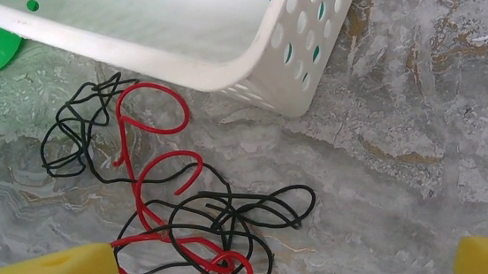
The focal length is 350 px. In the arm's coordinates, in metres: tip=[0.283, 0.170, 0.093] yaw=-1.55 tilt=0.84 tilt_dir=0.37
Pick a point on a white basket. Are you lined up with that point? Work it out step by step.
White basket: at (214, 36)
Going straight down, the gripper lands at: (343, 250)
Offset right in the image ≈ -0.071 m
Offset up in the image ≈ 0.129 m
Image right, in the arm's axes = (cos(yaw), sin(yaw)) = (cos(-1.55), sin(-1.55)) = (0.021, -1.000)
Image up, in the arm's axes = (-sin(yaw), cos(yaw)) = (1.000, 0.021)
Move = offset right × image right + offset up × image up = -0.071 × (0.021, -1.000) + 0.129 × (1.000, 0.021) = (0.128, 0.074) m
Target = tip + move = (0.283, 0.170) + (0.128, 0.074) = (0.411, 0.244) m
Distance to move = √(0.128² + 0.074²) = 0.148 m
Lined up (within 0.02 m)? 0.148 ≥ 0.02, so no
